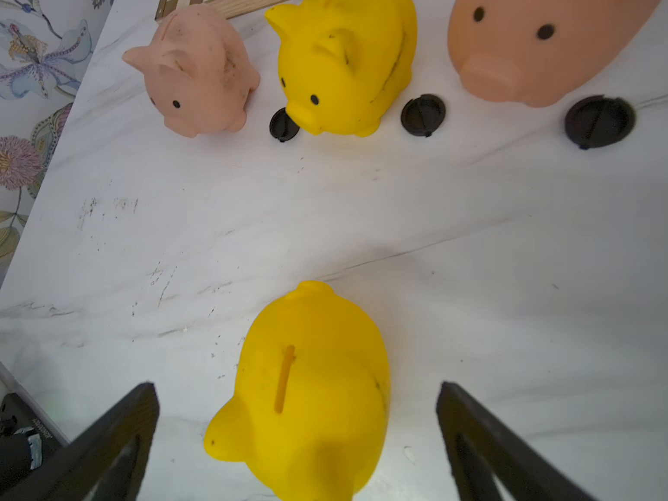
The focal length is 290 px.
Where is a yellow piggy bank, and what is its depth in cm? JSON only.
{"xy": [349, 33], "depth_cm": 18.7}
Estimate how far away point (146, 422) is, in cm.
9.1
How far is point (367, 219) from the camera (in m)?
0.258
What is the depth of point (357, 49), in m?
0.190
